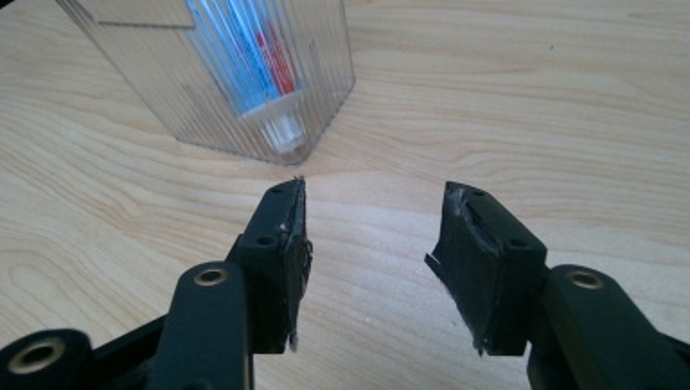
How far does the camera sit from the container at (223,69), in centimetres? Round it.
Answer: 17
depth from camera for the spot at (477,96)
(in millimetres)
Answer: 219
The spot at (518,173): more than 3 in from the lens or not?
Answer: yes
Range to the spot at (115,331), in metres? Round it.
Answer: 0.18
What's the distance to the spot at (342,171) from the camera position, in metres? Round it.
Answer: 0.21
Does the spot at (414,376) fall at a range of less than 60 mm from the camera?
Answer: no
